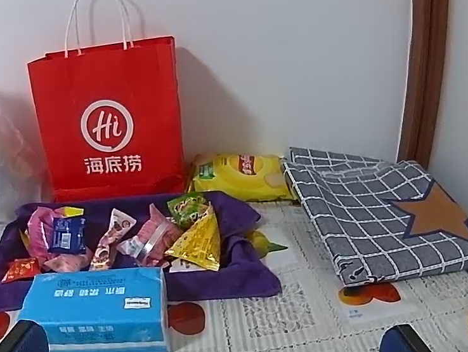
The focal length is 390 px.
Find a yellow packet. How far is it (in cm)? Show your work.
Location: (198, 246)
Endpoints: (188, 230), (220, 261)
Apparent size = √((220 − 188)² + (261 − 230)²) = 45 px
Physical size ≈ 5.6 cm
Distance from the camera = focal length × physical size / apparent size = 390 × 5.6 / 45 = 48.5 cm
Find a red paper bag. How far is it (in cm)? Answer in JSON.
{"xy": [106, 103], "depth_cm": 55.8}
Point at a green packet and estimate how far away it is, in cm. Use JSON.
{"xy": [187, 209], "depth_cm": 52.4}
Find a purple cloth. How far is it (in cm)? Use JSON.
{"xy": [243, 275], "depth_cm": 45.9}
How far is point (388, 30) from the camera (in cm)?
62.5
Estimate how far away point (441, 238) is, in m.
0.495
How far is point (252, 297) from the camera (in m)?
0.461
